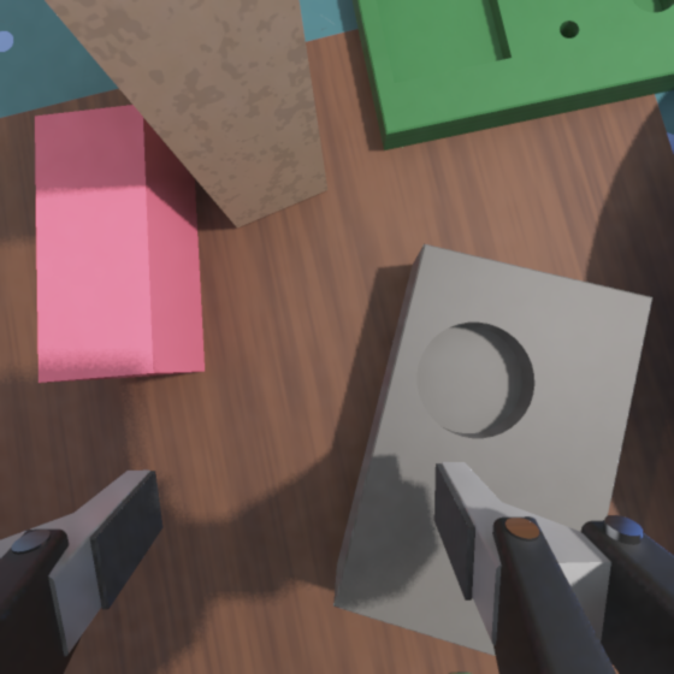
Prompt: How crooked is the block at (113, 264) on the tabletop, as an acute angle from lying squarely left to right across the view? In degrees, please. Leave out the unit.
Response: 85

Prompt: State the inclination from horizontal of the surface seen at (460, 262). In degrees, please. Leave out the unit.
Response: 0

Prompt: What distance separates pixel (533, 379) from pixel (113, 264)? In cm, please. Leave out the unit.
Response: 11.8

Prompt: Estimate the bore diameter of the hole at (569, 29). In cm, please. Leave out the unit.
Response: 0.6

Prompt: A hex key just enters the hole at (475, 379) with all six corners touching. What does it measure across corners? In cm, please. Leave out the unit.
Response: 3.2

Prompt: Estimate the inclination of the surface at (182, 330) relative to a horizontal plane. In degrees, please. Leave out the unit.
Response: 90

